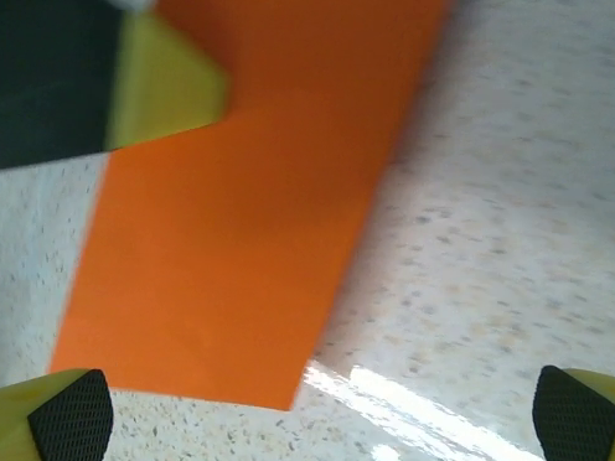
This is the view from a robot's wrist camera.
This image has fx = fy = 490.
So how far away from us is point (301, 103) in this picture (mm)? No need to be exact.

157 millimetres.

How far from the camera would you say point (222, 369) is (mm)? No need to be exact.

182 millimetres.

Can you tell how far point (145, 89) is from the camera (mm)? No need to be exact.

123 millimetres.

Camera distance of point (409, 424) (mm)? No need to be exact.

201 millimetres.

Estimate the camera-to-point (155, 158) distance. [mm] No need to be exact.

150 millimetres.

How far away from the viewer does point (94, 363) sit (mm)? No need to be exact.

167 millimetres.

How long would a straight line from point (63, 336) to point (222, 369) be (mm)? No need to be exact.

56 millimetres.

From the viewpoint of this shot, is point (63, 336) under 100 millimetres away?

No.

